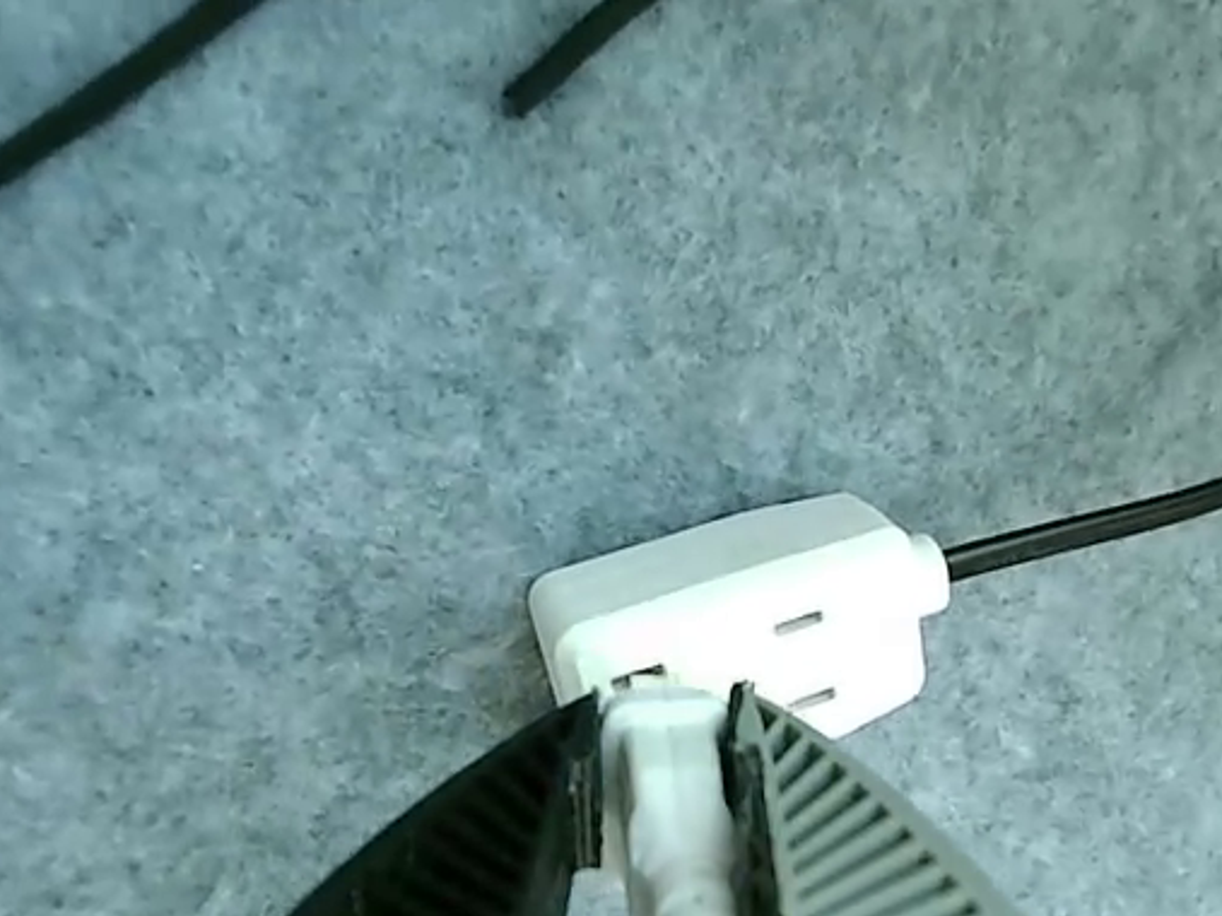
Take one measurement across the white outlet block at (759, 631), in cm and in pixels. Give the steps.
Actual size ≈ 5.5 cm
Edges: (549, 678), (947, 589)
Apparent size = √((947 - 549)² + (678 - 589)²) = 408 px
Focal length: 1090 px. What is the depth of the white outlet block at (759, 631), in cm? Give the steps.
Distance from the camera = focal length · actual size / apparent size = 1090 · 5.5 / 408 = 14.7 cm
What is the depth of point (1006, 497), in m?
0.167
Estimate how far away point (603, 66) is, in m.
0.130
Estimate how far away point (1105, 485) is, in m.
0.172
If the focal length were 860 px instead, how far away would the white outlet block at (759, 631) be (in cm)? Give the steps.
Distance from the camera = focal length · actual size / apparent size = 860 · 5.5 / 408 = 11.6 cm
